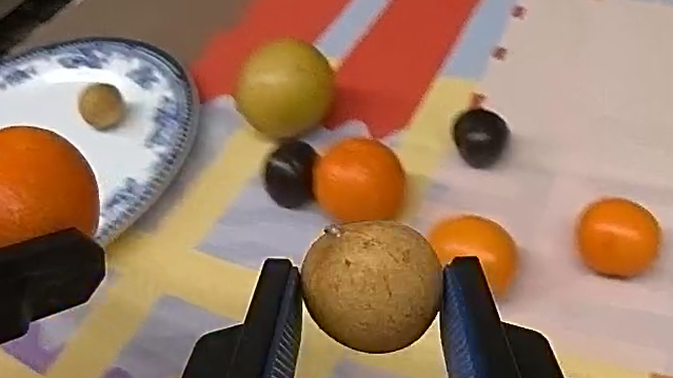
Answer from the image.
Q1. Any idea how wide the small brown fruit at [369, 278] is? Answer in inches. Answer in a sentence.
A1. The estimated width of the small brown fruit at [369, 278] is 1.0 in.

Q2. I'm about to grab the yellow-green fruit at [286, 83]. How wide is it? Answer in inches. Answer in a sentence.
A2. The real-world width of the yellow-green fruit at [286, 83] is close to 1.9 in.

Q3. Let me know the depth of the blue-and-white plate. Answer in inches. Answer in a sentence.
A3. The camera's distance to the blue-and-white plate comes out to 12.8 in.

